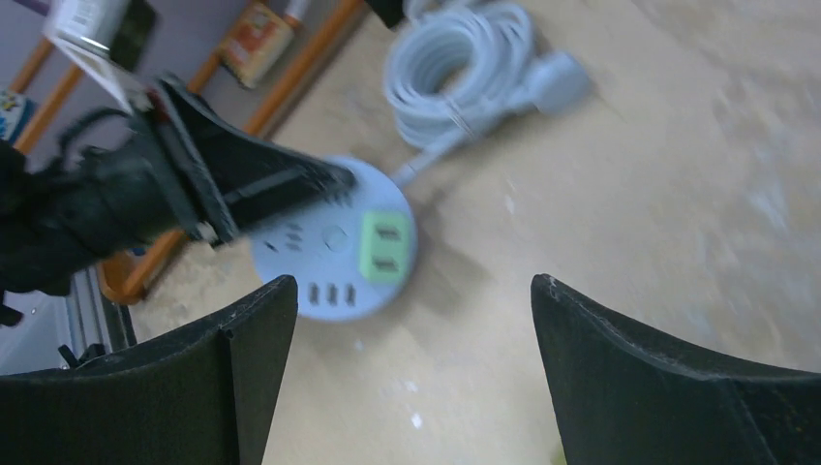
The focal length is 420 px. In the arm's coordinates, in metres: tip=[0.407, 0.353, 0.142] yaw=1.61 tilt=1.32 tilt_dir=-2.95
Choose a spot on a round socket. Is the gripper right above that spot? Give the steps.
Round socket: at (329, 271)
Spot straight below the gripper: (525, 334)
Gap right in the picture ≈ -0.107 m
Gap up in the picture ≈ 0.040 m
Picture right, in the arm's axes = (cos(yaw), sin(yaw)) = (cos(1.61), sin(1.61)) = (-0.039, 0.999)
Picture up, in the arm's axes = (-sin(yaw), cos(yaw)) = (-0.999, -0.039)
Move = gap right * picture right + gap up * picture up = -0.107 * (-0.039, 0.999) + 0.040 * (-0.999, -0.039) = (-0.036, -0.108) m
Goal = tip + move = (0.407, 0.353) + (-0.036, -0.108) = (0.371, 0.245) m
Length of the move = sqrt((-0.036)^2 + (-0.108)^2) = 0.114 m
Lined up (within 0.02 m)? 0.114 >= 0.02, so no
